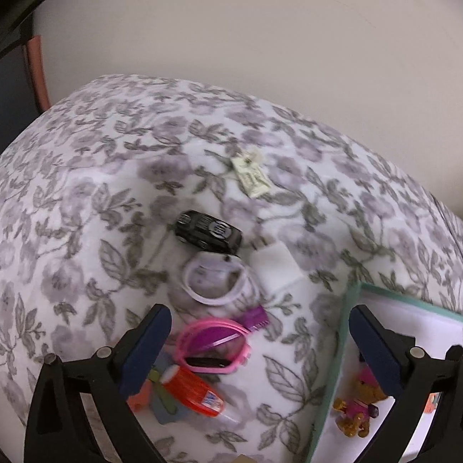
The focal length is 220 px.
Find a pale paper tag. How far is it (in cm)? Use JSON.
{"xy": [251, 173], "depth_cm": 27.2}
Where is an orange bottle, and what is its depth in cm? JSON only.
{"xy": [192, 390], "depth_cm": 13.4}
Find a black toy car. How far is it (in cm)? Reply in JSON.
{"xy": [208, 233], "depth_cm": 20.5}
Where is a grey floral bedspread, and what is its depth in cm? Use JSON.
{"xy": [82, 178], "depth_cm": 23.1}
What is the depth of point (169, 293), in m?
0.196
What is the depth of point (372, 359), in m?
0.080
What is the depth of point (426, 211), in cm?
33.7
